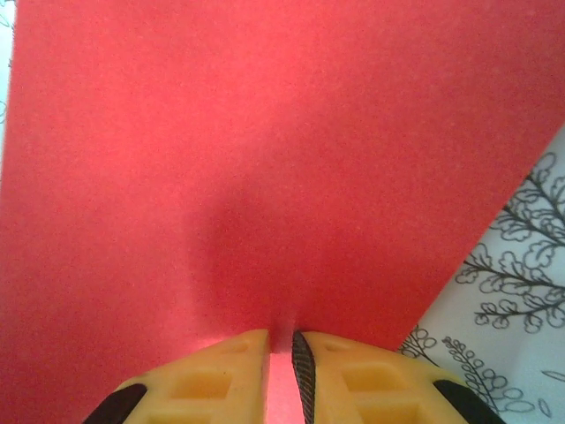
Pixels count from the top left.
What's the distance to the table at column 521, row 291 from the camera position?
5.8 centimetres
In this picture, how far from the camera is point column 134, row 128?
8.0 centimetres
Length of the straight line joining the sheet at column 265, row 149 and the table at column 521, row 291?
5.4 centimetres
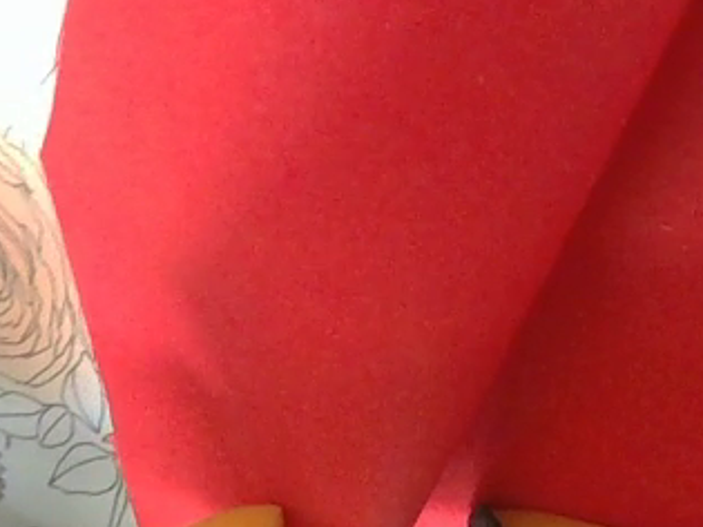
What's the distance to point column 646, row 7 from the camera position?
5.9 centimetres
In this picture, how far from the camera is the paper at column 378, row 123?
7.1 centimetres
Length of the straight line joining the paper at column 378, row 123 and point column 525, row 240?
1.5 centimetres
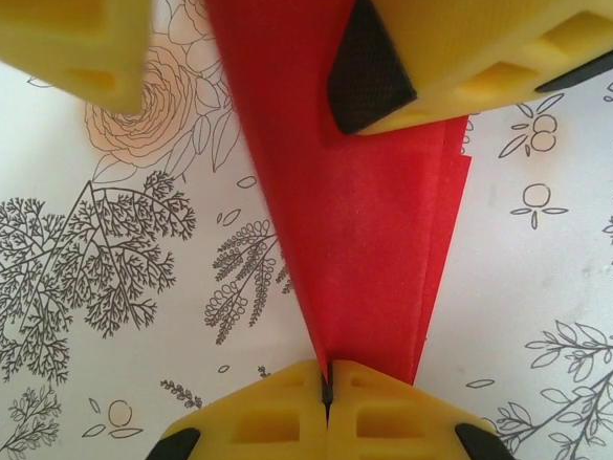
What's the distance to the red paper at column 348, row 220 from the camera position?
9.9 centimetres
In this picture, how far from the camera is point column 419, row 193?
9.6 centimetres
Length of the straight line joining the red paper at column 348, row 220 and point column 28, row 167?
10.7 centimetres
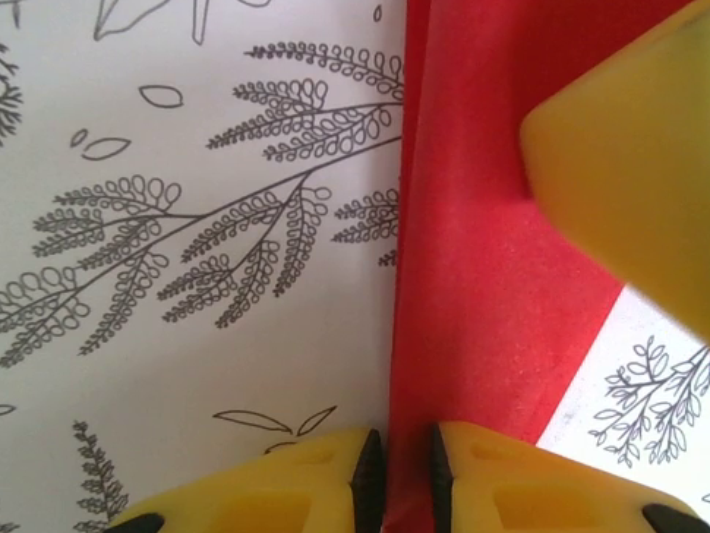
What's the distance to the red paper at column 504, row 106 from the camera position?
8.3 centimetres
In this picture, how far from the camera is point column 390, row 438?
9.5 centimetres
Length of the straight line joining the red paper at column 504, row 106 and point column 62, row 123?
6.2 centimetres
